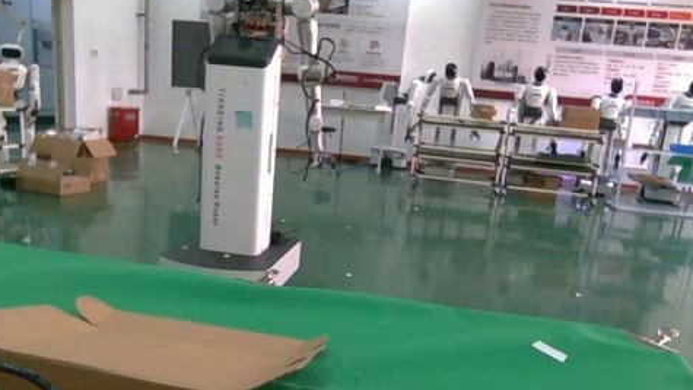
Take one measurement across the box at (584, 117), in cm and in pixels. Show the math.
Actual span ≈ 34.9 cm
Endpoints: (562, 116), (598, 119)
Apparent span = √((598 - 562)² + (119 - 116)²) = 36 px
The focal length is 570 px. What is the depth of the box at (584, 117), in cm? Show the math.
Depth = focal length · actual span / apparent span = 570 · 34.9 / 36 = 552.6 cm
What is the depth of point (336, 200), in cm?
507.2
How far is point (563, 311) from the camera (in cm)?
303.9
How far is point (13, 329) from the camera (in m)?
0.545
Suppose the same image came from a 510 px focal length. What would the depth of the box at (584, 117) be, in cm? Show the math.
Depth = focal length · actual span / apparent span = 510 · 34.9 / 36 = 494.4 cm
